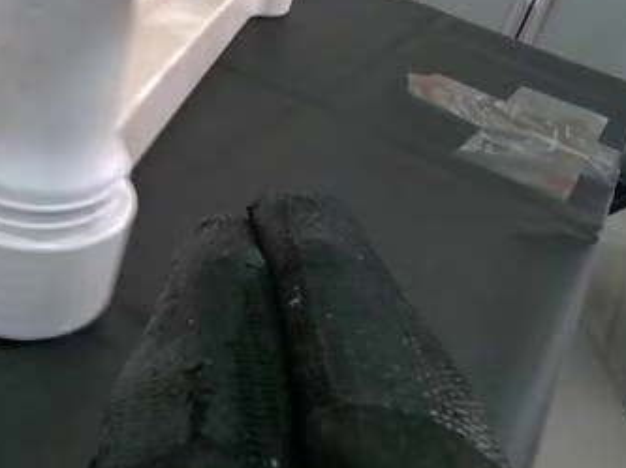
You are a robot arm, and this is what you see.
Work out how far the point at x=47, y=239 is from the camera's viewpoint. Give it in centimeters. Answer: 19.5 cm
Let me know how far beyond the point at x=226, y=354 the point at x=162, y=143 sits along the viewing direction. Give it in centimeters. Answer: 27.4 cm
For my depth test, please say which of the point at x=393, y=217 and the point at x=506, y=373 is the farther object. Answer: the point at x=393, y=217
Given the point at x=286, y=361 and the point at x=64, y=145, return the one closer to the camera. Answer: the point at x=286, y=361
